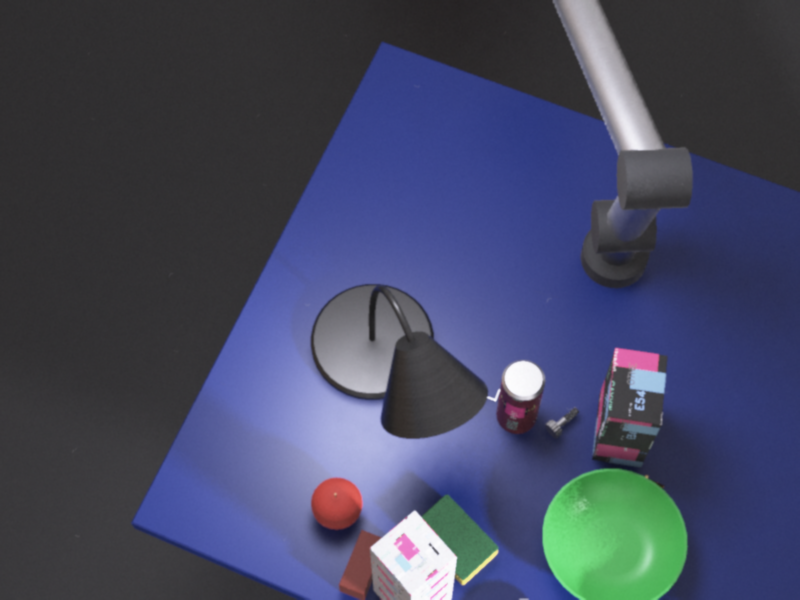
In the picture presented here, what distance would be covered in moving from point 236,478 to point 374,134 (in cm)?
53.8

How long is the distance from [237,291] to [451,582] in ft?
3.482

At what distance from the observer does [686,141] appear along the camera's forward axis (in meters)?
2.764

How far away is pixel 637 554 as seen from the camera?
180.6cm

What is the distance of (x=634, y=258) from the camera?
1941mm

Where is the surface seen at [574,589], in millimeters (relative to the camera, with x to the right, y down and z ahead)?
(212, 352, 1759)

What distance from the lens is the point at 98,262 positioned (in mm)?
2664

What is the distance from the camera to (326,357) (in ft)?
6.241

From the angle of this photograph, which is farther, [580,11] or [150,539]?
[150,539]

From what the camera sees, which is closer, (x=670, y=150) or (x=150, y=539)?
(x=670, y=150)

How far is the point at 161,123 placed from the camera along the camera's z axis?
278.6 cm

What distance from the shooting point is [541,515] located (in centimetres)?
183.2

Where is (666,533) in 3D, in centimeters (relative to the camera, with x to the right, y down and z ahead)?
(33.2, 29.1, 180.0)

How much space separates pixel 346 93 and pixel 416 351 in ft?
4.166

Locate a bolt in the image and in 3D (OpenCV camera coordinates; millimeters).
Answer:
(557, 425), at (202, 161, 1856)

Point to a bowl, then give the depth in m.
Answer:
(614, 537), 1.815 m

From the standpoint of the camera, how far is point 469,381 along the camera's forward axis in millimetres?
1662

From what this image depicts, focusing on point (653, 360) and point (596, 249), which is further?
point (596, 249)

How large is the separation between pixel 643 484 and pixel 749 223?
0.426 metres
